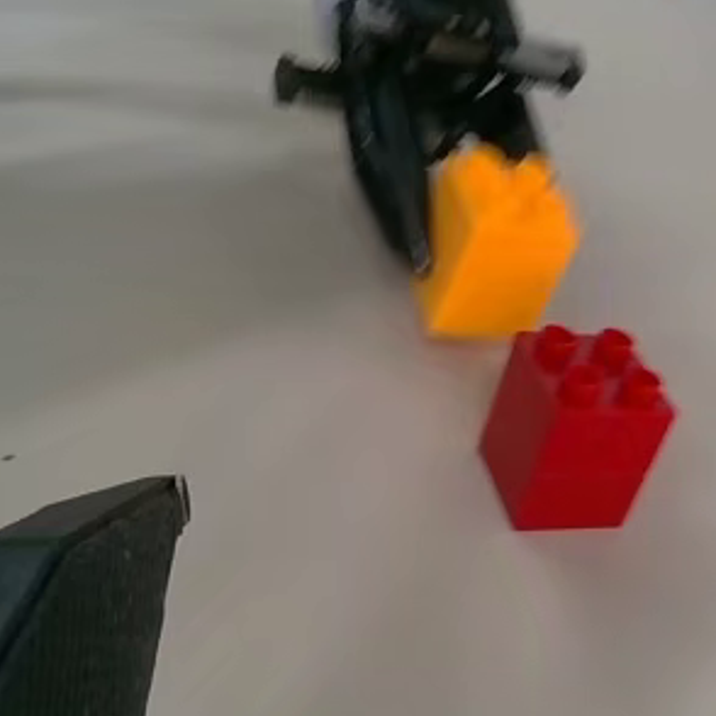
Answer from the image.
How wide is the yellow-orange brick, for grasping purposes? I need it in centimetres.
=> The real width of the yellow-orange brick is roughly 4.1 centimetres.
the depth at the yellow-orange brick? I need it in centimetres.
=> Along the camera's viewing axis, the yellow-orange brick is 26.5 centimetres out.
